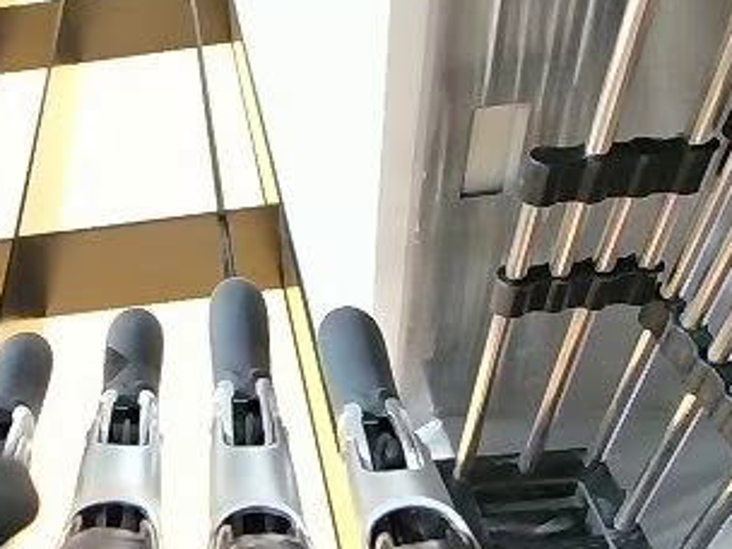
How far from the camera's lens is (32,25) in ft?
3.526

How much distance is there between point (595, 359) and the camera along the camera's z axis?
14.12 inches

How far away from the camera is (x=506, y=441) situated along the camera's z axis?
40.8cm

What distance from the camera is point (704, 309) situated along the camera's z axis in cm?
30.8

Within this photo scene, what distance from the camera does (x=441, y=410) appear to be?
43.0 cm

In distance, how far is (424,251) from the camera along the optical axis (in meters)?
0.344

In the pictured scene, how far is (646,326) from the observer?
0.336 m

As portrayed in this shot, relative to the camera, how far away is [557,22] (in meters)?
0.270

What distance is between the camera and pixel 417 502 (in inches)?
4.73
